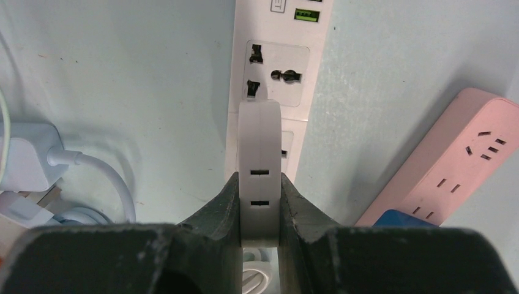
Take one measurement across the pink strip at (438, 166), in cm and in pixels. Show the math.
True size ≈ 5.1 cm
Edge pixels: (415, 148), (472, 193)
Size in pixels = √((472 − 415)² + (193 − 148)²) = 73 px
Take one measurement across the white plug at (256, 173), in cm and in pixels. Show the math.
True size ≈ 1.6 cm
Edge pixels: (238, 173), (281, 173)
Size in pixels = 281 − 238 = 43 px
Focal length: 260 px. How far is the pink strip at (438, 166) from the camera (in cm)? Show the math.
Depth = focal length × true size / size in pixels = 260 × 5.1 / 73 = 18.2 cm
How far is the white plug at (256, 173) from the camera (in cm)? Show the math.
Depth = focal length × true size / size in pixels = 260 × 1.6 / 43 = 9.7 cm
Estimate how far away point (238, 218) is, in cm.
8.3
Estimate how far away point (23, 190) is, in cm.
18.5
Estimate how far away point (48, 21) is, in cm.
15.8
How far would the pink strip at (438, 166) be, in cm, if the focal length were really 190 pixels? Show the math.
Depth = focal length × true size / size in pixels = 190 × 5.1 / 73 = 13.3 cm
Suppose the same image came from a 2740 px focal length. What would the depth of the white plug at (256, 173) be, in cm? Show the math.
Depth = focal length × true size / size in pixels = 2740 × 1.6 / 43 = 102.0 cm
